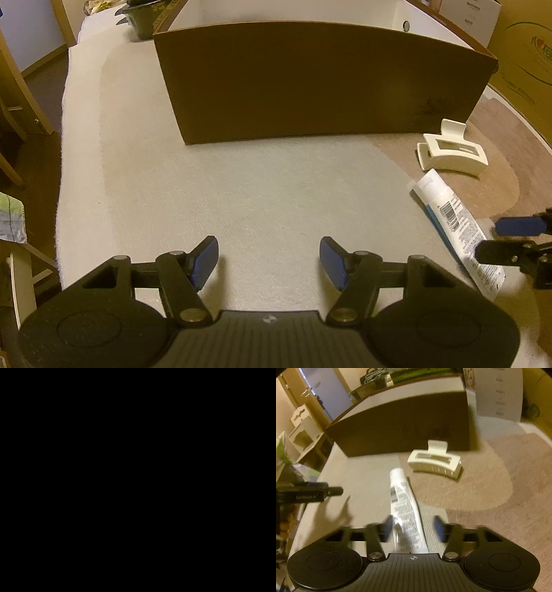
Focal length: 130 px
Find the depth of point <383, 389>. Answer in a sentence.
Answer:
Point <383, 389> lies at roughly 35.6 cm from the camera.
Find the depth of the tube at <403, 499>. Answer in a sentence.
Answer:
The tube at <403, 499> lies at roughly 15.7 cm from the camera.
Find the depth of point <432, 488>. Answer in a sentence.
Answer:
Point <432, 488> lies at roughly 20.2 cm from the camera.
Find the depth of point <369, 558>. Answer in a sentence.
Answer:
Point <369, 558> lies at roughly 5.5 cm from the camera.
Find the depth of point <439, 548>. Answer in a sentence.
Answer:
Point <439, 548> lies at roughly 14.7 cm from the camera.
Find the depth of point <443, 480>. Answer in a sentence.
Answer:
Point <443, 480> lies at roughly 20.4 cm from the camera.
What's the depth to point <331, 510>? Answer in a sentence.
Answer:
Measured from the camera, point <331, 510> is 24.7 cm away.
